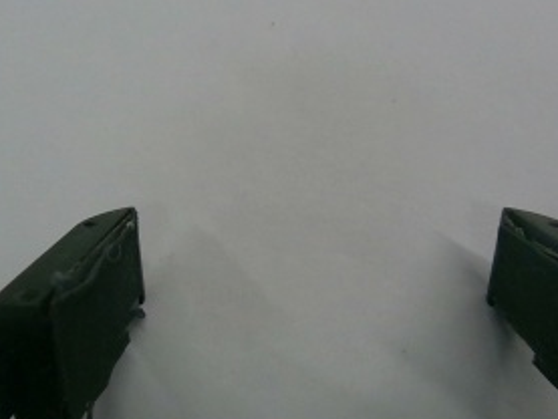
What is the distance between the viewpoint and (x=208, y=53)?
0.140 metres

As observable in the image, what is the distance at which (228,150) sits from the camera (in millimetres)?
123

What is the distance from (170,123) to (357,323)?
0.249 feet

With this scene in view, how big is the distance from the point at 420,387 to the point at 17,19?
169mm

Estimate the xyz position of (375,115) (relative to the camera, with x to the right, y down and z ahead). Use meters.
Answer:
(0.029, -0.028, 0.129)

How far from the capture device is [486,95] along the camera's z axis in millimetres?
136

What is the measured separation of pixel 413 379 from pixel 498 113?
0.084 meters

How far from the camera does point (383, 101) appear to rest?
5.17 inches

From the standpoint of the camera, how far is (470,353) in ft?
0.344

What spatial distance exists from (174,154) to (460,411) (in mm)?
96

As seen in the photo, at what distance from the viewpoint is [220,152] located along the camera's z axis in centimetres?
12.2

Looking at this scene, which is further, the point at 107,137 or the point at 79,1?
the point at 79,1

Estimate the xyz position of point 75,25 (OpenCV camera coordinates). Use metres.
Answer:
(-0.069, -0.062, 0.147)

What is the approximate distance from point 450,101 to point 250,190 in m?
0.067

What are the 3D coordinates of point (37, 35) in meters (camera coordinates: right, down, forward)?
(-0.081, -0.058, 0.144)

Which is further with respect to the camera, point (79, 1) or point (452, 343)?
point (79, 1)

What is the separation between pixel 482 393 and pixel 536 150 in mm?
72

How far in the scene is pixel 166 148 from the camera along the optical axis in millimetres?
123

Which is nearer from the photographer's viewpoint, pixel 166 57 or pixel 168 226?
pixel 168 226

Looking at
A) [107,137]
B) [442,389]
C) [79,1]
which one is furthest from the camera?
[79,1]

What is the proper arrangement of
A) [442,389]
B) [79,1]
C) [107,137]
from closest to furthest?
[442,389] < [107,137] < [79,1]

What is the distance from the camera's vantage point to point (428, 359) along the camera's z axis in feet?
0.341

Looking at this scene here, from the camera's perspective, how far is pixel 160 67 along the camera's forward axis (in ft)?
0.451
